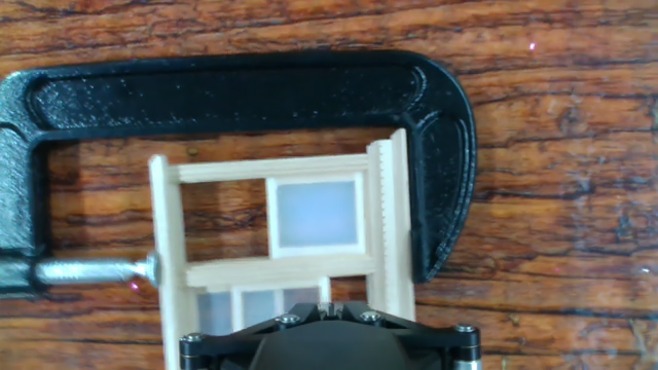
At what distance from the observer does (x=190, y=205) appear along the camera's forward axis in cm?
29.2

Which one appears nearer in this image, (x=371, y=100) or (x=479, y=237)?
(x=371, y=100)

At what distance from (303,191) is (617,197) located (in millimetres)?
199

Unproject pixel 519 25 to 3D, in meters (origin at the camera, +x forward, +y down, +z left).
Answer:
(0.288, -0.103, -0.115)

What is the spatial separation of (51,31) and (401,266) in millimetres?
256

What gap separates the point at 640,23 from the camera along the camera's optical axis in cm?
28.8

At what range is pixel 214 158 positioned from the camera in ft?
0.953

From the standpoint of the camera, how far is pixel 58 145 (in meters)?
0.288

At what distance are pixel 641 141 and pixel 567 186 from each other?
0.055m

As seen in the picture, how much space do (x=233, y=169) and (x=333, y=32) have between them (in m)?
0.104

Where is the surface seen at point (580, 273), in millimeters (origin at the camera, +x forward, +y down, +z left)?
(299, 53, -158)

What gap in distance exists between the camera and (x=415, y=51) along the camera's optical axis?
0.288 meters

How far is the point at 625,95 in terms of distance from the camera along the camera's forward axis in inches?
11.46

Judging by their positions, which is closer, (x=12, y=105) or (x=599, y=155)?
(x=12, y=105)

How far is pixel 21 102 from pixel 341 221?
201mm

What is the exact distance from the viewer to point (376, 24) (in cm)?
28.6

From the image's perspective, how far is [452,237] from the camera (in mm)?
277

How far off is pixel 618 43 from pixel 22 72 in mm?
360

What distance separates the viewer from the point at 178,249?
0.928 feet

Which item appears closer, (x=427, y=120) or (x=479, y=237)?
(x=427, y=120)

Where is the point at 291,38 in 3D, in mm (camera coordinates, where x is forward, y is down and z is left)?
(286, -94, 26)
